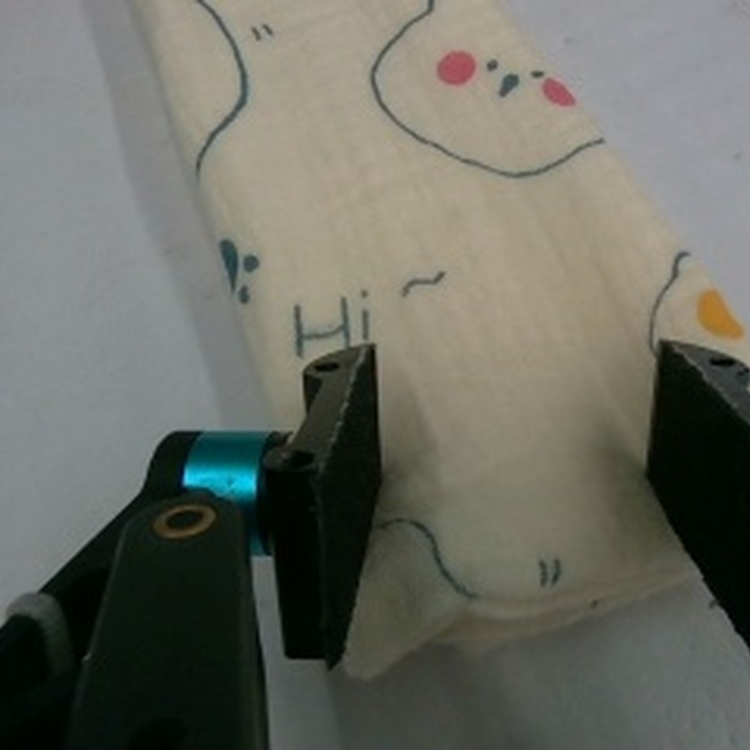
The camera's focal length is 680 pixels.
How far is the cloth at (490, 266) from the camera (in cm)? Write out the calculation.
True size ≈ 7.2 cm
Endpoints: (252, 343), (654, 215)
Size in the image = √((654 − 252)² + (343 − 215)²) = 422 px
Depth = focal length × true size ÷ size in the image = 680 × 7.2 ÷ 422 = 11.6 cm
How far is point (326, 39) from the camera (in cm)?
15.2
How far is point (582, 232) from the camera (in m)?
0.12
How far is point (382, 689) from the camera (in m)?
0.10
